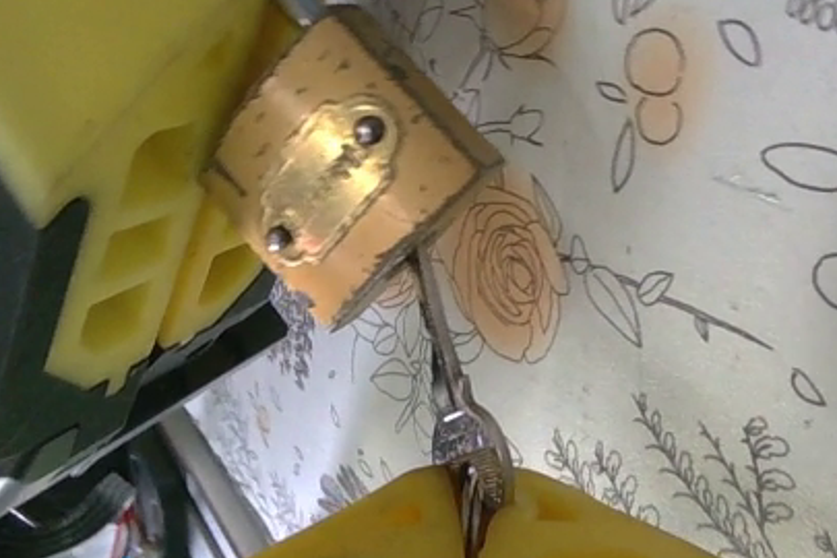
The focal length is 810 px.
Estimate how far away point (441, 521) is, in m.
0.08
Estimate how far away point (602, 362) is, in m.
0.10
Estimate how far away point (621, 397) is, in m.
0.10
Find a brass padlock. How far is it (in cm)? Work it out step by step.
Location: (339, 178)
Edge pixels: (250, 242), (426, 76)
Span in pixels = √((426 − 250)² + (242 − 76)²) = 242 px
True span ≈ 2.8 cm
Distance = focal length × true span ÷ span in pixels = 810 × 2.8 ÷ 242 = 9.4 cm
